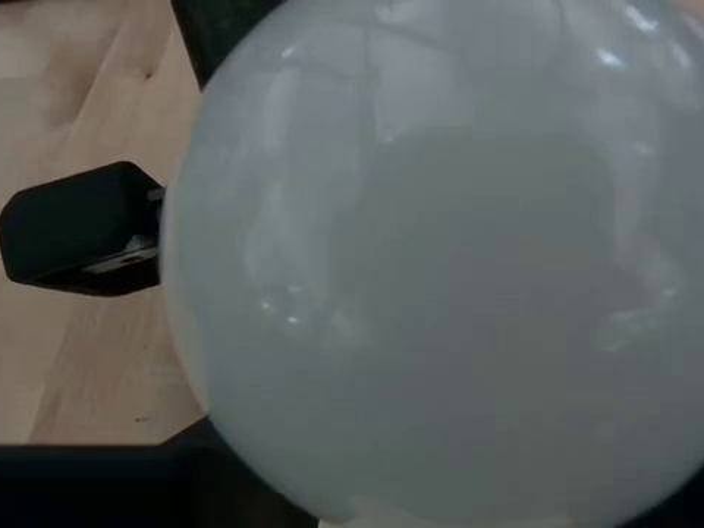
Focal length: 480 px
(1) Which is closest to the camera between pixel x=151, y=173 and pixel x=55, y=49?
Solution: Pixel x=151, y=173
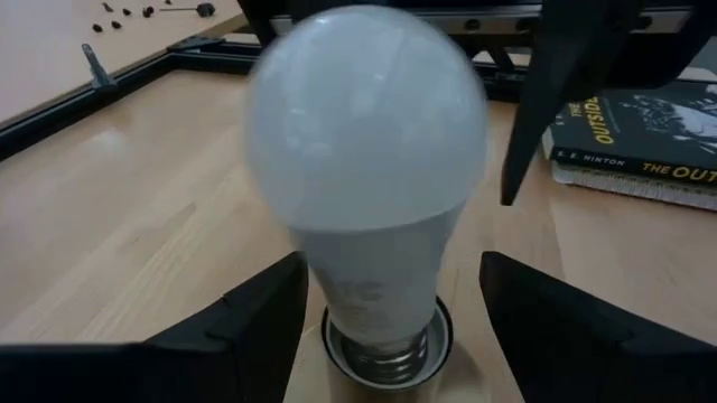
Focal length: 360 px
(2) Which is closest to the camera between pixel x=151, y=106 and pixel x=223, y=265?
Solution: Pixel x=223, y=265
